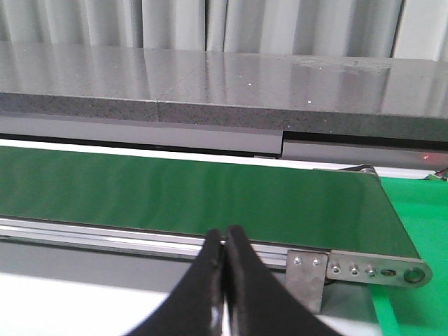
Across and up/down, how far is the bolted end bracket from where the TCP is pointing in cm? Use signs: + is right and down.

+6.8, +12.0

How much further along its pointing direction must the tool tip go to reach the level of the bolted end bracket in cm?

15.0

